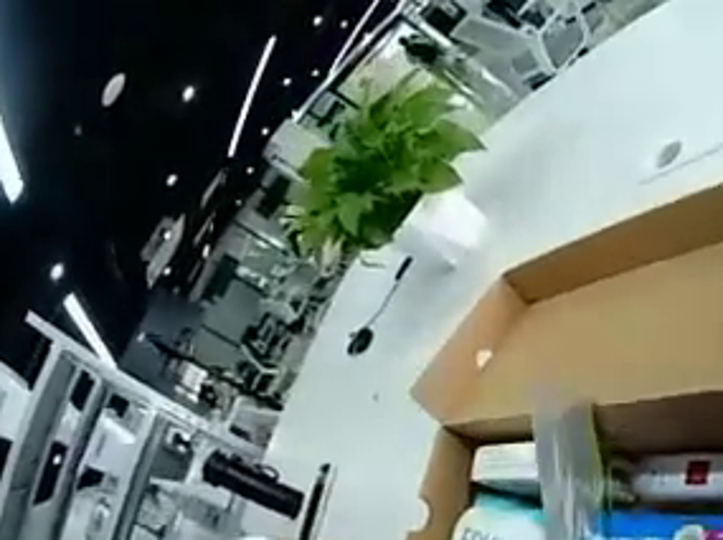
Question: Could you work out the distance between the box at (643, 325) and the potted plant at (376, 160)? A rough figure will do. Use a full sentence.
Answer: The estimated distance from the potted plant at (376, 160) to the box at (643, 325) is 615 mm.

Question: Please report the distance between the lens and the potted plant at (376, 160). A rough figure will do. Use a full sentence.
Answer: Along the camera's viewing axis, the potted plant at (376, 160) is 858 mm out.

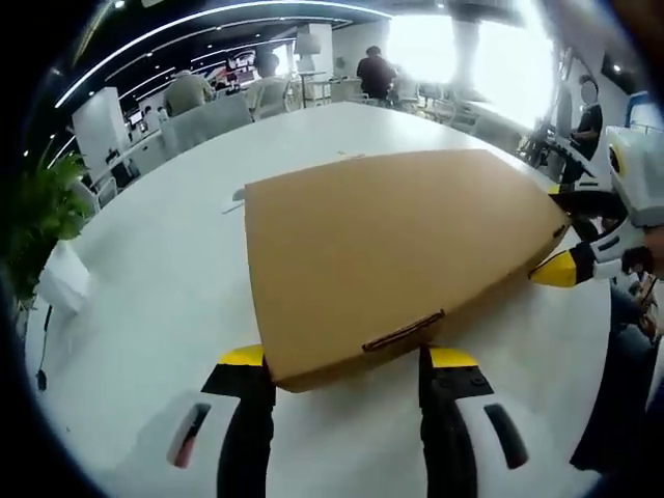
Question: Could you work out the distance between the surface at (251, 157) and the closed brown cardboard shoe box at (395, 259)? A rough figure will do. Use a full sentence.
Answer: The estimated distance from the closed brown cardboard shoe box at (395, 259) to the surface at (251, 157) is 474 mm.

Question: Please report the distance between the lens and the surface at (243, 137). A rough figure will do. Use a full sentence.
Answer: Along the camera's viewing axis, the surface at (243, 137) is 593 mm out.

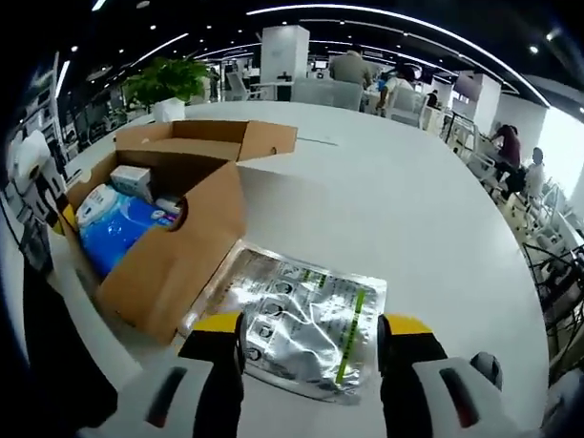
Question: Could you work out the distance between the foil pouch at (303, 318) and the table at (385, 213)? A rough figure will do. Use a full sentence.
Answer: The estimated distance from the table at (385, 213) to the foil pouch at (303, 318) is 192 mm.

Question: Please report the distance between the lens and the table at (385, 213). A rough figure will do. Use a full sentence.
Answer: Along the camera's viewing axis, the table at (385, 213) is 267 mm out.

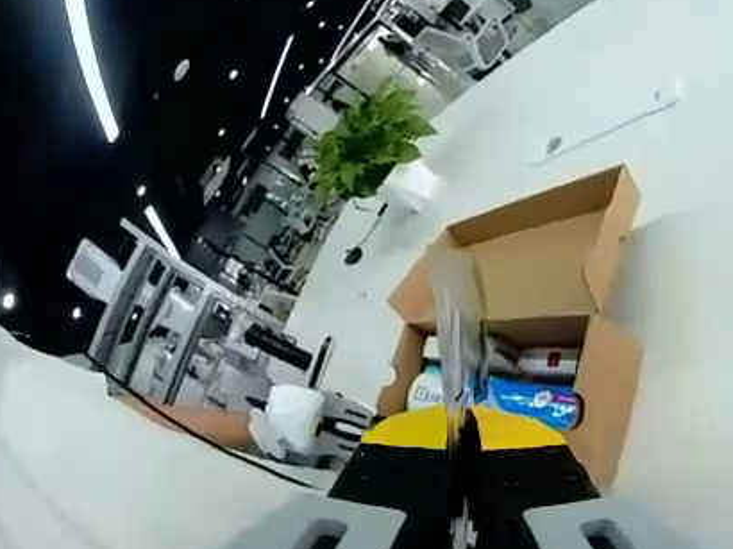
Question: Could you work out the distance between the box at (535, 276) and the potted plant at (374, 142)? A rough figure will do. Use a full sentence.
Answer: The estimated distance from the potted plant at (374, 142) to the box at (535, 276) is 628 mm.

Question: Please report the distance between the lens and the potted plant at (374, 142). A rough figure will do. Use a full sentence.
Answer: Along the camera's viewing axis, the potted plant at (374, 142) is 868 mm out.

